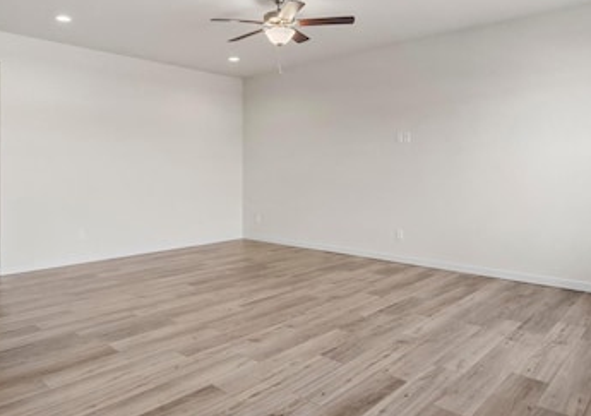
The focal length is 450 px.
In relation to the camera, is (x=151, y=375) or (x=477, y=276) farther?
(x=477, y=276)

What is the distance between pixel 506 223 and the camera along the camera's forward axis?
17.5 feet

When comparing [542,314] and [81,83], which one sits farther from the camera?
[81,83]

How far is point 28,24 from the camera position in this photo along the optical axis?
4.44 meters

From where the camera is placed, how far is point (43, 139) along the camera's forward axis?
503 centimetres

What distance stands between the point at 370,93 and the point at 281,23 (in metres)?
2.60

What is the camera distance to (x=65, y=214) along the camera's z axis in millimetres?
5283

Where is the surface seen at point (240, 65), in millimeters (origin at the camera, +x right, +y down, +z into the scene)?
(-902, -2204, 6788)

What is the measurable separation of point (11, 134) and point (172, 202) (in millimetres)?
2521

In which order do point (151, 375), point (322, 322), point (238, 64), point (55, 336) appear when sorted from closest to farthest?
point (151, 375) < point (55, 336) < point (322, 322) < point (238, 64)

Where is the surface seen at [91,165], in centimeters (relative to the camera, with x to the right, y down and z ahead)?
(-274, -57, 555)

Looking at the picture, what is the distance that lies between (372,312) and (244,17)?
3.16 m

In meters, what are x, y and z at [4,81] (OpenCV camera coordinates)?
(-3.37, -1.47, 4.64)

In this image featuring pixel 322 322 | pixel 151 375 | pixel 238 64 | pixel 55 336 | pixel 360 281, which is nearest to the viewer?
pixel 151 375

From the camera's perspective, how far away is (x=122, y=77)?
231 inches

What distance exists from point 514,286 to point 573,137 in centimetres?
159

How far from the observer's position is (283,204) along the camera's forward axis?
24.0 feet

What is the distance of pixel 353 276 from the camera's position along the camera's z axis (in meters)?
5.22

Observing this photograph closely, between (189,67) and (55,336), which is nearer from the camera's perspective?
(55,336)

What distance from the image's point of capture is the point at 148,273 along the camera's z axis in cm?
503

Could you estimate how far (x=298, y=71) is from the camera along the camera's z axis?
7.03 m

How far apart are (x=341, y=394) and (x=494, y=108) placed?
13.2ft

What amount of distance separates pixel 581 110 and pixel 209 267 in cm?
423
